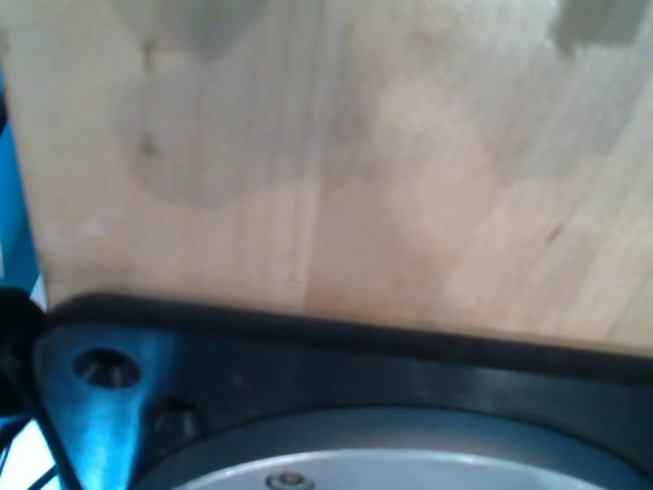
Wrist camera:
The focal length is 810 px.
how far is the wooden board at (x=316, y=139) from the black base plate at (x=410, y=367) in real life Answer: 4.5 cm
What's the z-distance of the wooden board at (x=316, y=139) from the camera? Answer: 11.0 cm
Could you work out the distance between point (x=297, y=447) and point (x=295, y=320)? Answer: 2.1 cm
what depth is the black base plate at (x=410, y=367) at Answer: 13.4 cm
